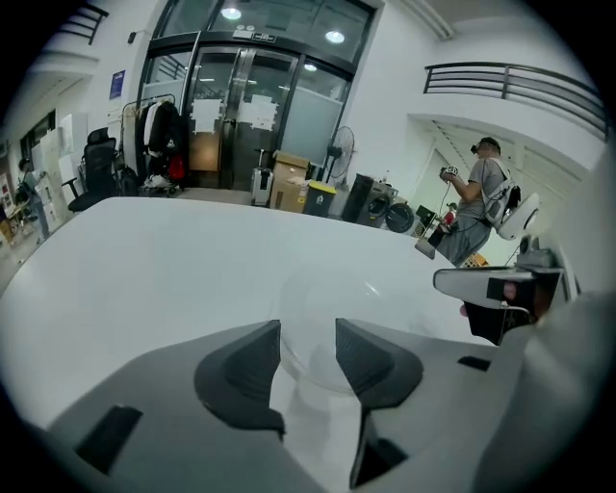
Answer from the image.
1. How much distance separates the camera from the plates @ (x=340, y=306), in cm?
17.3 cm
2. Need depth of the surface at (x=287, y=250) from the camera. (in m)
0.236 m
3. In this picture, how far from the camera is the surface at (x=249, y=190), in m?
2.454 m
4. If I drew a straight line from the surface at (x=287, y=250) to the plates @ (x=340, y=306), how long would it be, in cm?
11.9 cm
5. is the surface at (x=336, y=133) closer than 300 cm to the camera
yes
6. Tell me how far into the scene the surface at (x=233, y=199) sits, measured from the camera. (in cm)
206.4 cm
